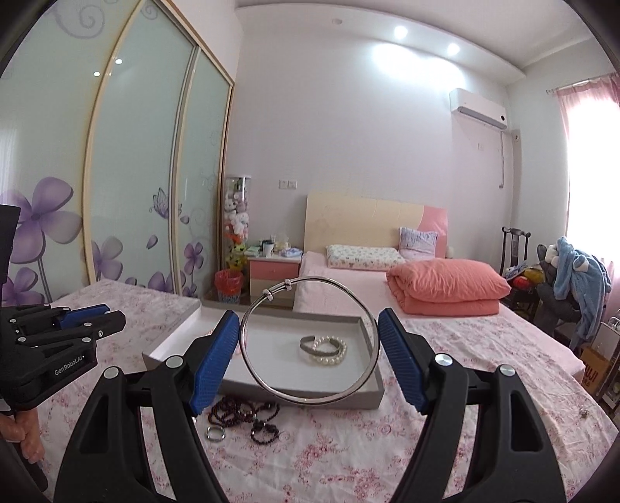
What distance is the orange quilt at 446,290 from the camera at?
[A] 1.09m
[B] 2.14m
[A] 1.09m
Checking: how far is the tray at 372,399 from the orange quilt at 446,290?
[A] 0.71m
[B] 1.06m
[B] 1.06m
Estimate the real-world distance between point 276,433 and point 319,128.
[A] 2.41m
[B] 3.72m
[A] 2.41m
